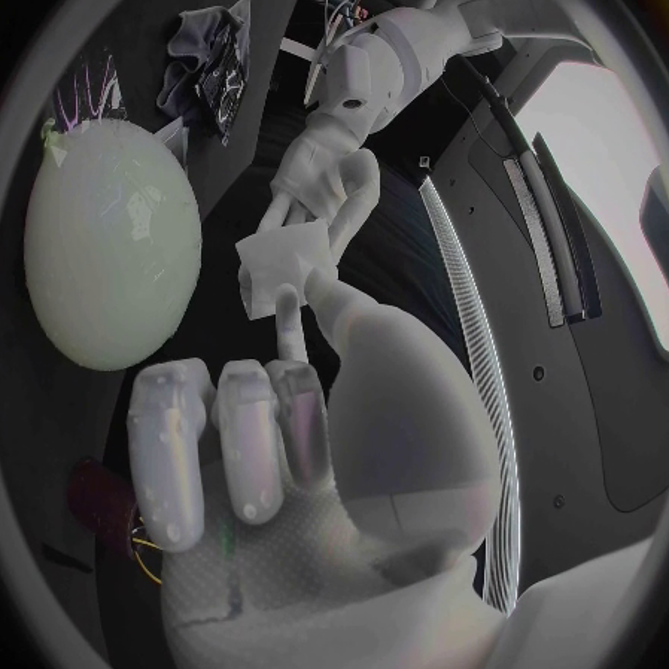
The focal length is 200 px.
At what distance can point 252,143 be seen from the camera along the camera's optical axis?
48.3cm

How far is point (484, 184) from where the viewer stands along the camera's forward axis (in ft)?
5.07

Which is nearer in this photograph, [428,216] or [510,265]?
[510,265]

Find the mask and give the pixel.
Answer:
[288,270]

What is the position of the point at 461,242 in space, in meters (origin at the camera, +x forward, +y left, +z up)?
(1.751, -1.305, 0.774)

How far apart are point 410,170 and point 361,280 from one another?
2.33m

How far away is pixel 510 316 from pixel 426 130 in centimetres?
235.6

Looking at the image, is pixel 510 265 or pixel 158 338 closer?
pixel 158 338

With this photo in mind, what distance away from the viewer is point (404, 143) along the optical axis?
7.236 ft

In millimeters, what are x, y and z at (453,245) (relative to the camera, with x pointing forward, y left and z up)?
(1813, -1248, 760)

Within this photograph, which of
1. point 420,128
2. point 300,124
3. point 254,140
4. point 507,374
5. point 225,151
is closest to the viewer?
point 225,151

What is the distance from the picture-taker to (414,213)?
1.97m

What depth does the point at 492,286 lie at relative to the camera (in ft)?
4.44

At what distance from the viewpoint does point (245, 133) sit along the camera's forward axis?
1.317 feet

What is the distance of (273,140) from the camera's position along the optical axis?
3.859ft

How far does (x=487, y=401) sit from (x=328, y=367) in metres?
1.24

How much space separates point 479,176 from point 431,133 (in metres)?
1.00

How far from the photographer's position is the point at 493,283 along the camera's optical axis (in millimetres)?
1342
